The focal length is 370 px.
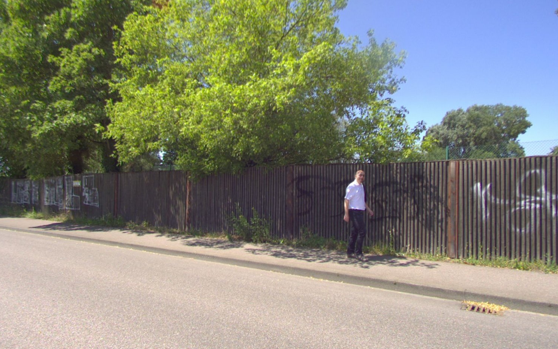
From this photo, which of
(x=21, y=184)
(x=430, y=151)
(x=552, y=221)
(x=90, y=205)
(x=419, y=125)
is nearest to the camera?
(x=552, y=221)

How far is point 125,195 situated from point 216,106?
785 centimetres

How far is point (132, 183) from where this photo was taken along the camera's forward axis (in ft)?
45.6

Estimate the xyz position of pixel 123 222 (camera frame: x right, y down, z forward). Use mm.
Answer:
(-5845, 1757, 13659)

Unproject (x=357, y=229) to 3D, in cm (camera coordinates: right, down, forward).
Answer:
(160, 109, 774)

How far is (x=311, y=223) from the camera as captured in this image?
9.81 meters

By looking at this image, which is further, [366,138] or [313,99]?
[313,99]

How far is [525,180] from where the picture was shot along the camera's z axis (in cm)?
746

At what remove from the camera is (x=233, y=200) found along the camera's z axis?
36.9 ft

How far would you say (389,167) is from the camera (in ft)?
28.9

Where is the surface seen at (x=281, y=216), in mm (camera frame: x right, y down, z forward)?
(53, 1127, 10322)

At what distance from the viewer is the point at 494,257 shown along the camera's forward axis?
296 inches

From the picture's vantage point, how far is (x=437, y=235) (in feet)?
26.9

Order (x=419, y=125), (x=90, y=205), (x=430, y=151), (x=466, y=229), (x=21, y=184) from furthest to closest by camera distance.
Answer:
(x=21, y=184), (x=90, y=205), (x=419, y=125), (x=430, y=151), (x=466, y=229)

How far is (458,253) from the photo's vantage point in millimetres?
7987

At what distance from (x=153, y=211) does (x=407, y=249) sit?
28.8 ft

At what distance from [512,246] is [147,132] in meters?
8.39

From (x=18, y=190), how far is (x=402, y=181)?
2099cm

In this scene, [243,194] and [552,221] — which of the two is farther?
[243,194]

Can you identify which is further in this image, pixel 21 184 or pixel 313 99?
pixel 21 184

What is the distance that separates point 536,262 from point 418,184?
2.50 meters

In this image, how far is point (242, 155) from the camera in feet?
35.5

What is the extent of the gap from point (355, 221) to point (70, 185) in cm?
1383
